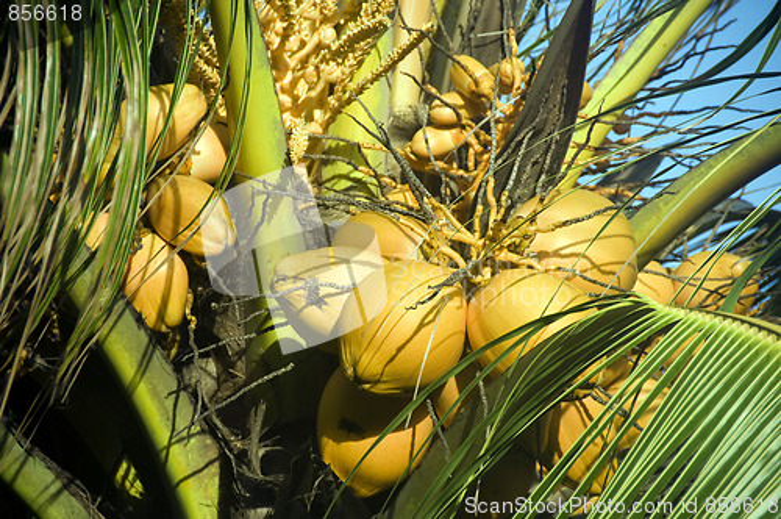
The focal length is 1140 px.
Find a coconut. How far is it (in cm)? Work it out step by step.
Position in the image: (405, 330)
Endpoints: (361, 386), (449, 271)
Size in the image = sqrt((449 - 361)^2 + (386 - 271)^2) = 145 px
True size: about 20.0 cm
Distance = focal length * true size / size in the image = 1140 * 20.0 / 145 = 157.2 cm
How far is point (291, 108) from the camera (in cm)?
182.3
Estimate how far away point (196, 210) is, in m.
1.727
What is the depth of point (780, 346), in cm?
121.3
